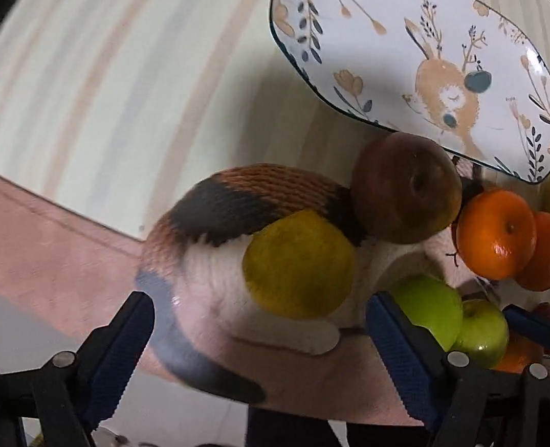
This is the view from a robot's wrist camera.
- Determine whether the striped cream tablecloth near (x=113, y=66) is positioned at a distance of less than 10 centimetres from the camera.
- no
- Estimate how far from the lens the yellow-green fruit near (x=300, y=265) is. Answer in a sentence.
- That's 14.1 centimetres.
- Estimate the distance between the camera and point (x=110, y=351). Tell me briefly.
- 7.3 centimetres from the camera.
- Guess how far point (x=328, y=247) is from the lens. Tell me briefly.
- Approximately 14.5 centimetres.
- From where this photo was taken, how far away is point (x=440, y=110)? Answer in a sentence.
- It's 19.5 centimetres away.
- Does point (x=149, y=127) lie beyond 10 centimetres of the camera?
- yes
